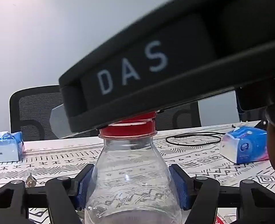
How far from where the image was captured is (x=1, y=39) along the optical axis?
4.915 ft

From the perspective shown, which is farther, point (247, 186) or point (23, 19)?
point (23, 19)

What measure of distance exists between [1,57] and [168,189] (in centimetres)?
189.7

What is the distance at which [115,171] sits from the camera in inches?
4.23

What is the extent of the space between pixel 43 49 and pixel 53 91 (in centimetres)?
82.5

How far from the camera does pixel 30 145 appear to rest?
30.54 inches

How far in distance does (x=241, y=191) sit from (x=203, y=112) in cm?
212.3

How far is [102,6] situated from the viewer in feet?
5.832

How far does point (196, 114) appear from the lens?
135.1 cm

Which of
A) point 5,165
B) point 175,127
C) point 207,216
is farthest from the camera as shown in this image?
point 175,127

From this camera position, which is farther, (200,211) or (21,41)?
(21,41)

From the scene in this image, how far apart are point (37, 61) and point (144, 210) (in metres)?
1.809

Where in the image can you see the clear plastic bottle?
[133, 183]

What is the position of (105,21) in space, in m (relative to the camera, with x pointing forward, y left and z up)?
(1.791, 0.291, 0.821)

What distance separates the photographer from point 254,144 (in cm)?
49.7

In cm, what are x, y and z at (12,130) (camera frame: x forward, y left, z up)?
(92.3, 62.0, -8.5)

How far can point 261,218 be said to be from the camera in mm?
60

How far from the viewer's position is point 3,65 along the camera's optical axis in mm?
1521
